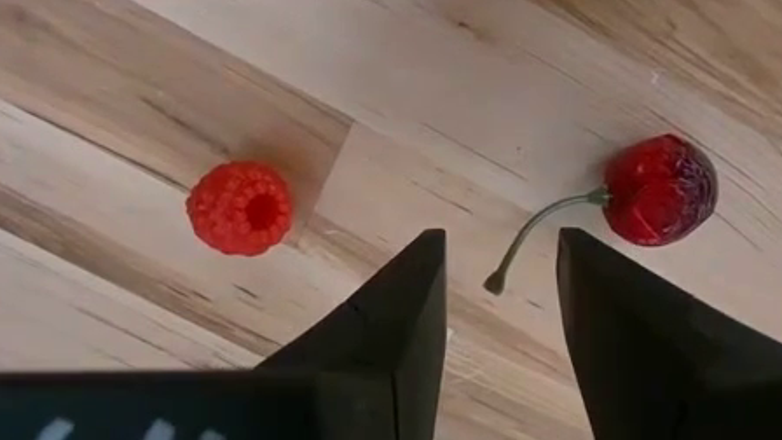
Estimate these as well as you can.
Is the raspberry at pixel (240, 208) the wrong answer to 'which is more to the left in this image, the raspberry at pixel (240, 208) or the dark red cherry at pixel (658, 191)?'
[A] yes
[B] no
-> [B]
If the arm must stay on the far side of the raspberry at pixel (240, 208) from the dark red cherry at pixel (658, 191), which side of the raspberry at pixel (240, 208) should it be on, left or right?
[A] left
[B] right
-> [A]
